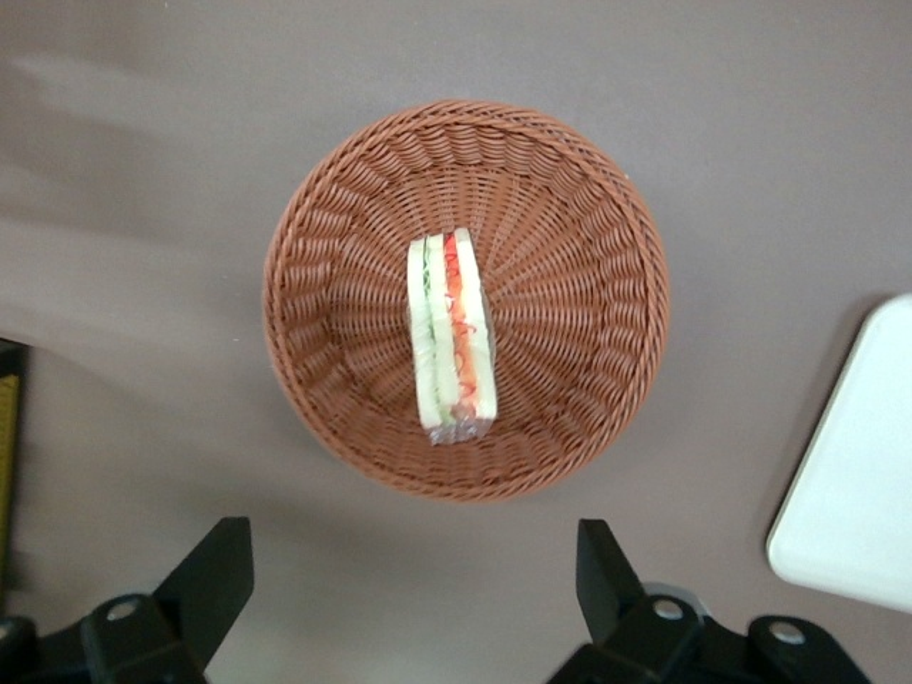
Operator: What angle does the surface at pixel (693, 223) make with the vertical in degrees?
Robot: 90
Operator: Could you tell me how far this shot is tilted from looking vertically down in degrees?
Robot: 13
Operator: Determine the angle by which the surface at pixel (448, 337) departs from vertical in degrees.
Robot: 50
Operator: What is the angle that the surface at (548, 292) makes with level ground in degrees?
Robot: 1
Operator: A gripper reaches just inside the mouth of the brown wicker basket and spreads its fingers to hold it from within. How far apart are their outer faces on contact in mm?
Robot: 275
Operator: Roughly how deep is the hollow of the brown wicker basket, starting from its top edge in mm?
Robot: 46
